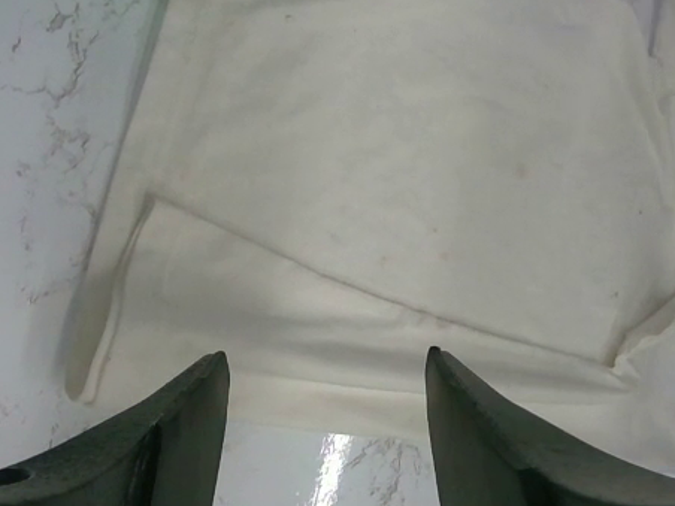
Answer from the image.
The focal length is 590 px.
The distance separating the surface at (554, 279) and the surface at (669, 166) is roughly 18 cm.
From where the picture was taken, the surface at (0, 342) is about 26 cm away.
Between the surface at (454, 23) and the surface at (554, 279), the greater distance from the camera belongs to the surface at (554, 279).
